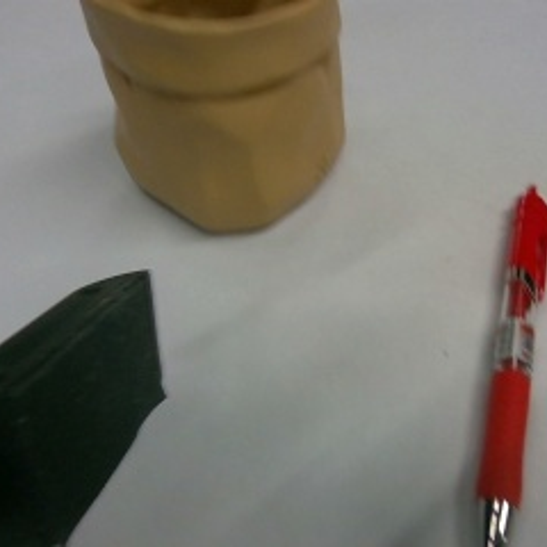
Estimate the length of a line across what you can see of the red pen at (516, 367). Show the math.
Real span ~ 1.2 cm
Opposite edges: (494, 365), (532, 369)
Span in pixels = sqrt((532 - 494)**2 + (369 - 365)**2) = 38 px
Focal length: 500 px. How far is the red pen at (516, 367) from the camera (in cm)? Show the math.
Depth = focal length * real span / span in pixels = 500 * 1.2 / 38 = 15.8 cm
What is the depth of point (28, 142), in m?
0.213
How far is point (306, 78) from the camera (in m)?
0.152
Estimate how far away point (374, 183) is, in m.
0.215
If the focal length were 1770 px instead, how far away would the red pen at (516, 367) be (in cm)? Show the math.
Depth = focal length * real span / span in pixels = 1770 * 1.2 / 38 = 55.9 cm
